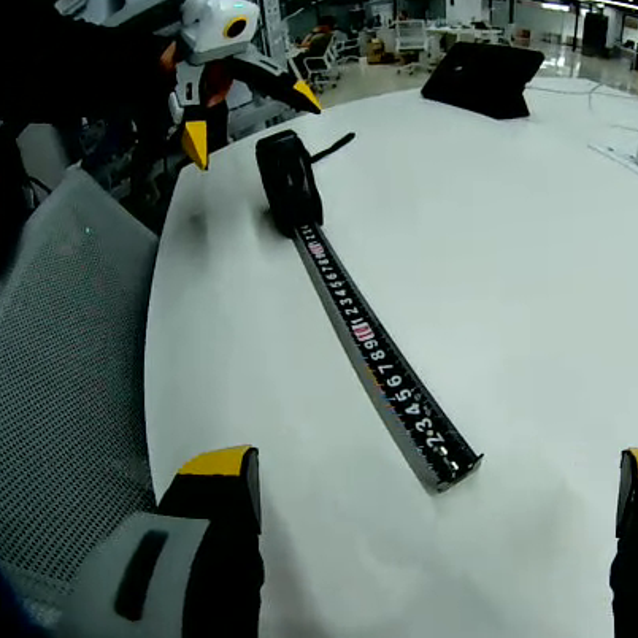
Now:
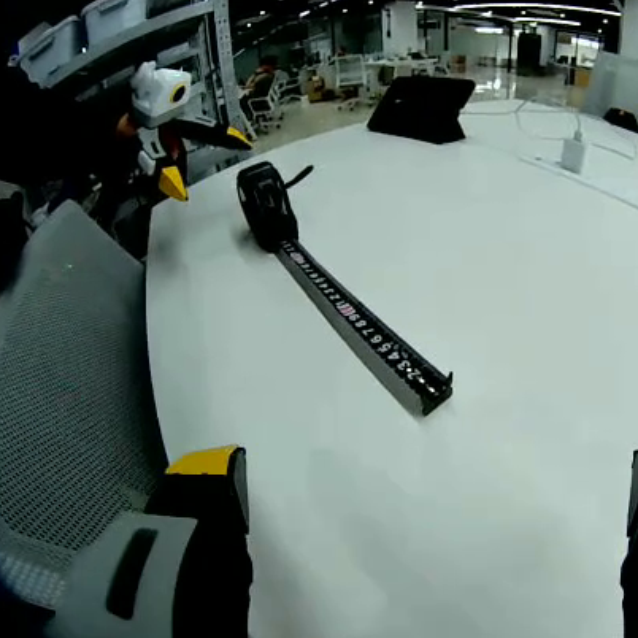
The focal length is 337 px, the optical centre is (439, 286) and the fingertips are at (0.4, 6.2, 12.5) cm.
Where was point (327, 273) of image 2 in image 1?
[343, 269]
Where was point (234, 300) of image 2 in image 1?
[246, 290]
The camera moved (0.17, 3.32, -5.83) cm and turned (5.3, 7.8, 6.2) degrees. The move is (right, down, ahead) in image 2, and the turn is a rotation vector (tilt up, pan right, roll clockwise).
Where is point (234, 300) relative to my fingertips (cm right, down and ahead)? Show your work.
Same point in image 1: (246, 290)
Lens distortion: too large to triangulate
Depth by eye ≈ 27.0 cm
Right of the camera ≈ -19.0 cm
Down from the camera ≈ 1.3 cm
From the fingertips = (right, down, depth) − fingertips = (-19.0, 1.3, 27.0) − (0.4, 6.2, 12.5) = (-19.4, -4.9, 14.5) cm
Between the fingers? no
